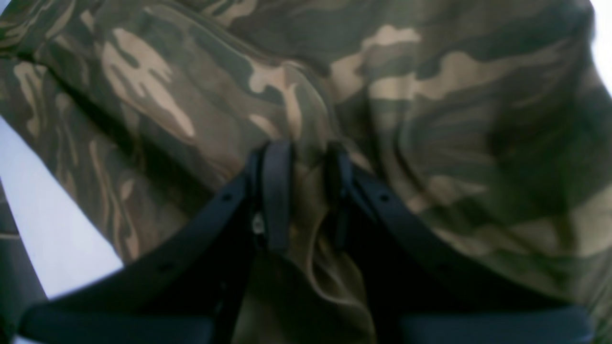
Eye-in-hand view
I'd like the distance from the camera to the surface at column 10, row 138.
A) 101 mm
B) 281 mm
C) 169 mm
B) 281 mm
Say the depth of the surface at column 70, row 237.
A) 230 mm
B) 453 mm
A) 230 mm
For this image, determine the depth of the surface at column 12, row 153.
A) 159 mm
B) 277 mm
B) 277 mm
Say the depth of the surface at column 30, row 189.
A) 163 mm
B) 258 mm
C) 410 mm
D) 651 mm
B) 258 mm
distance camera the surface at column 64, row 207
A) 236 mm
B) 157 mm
A) 236 mm
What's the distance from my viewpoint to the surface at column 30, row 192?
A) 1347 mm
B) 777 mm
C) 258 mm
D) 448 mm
C) 258 mm
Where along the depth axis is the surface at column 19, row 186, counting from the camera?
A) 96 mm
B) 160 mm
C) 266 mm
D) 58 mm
C) 266 mm
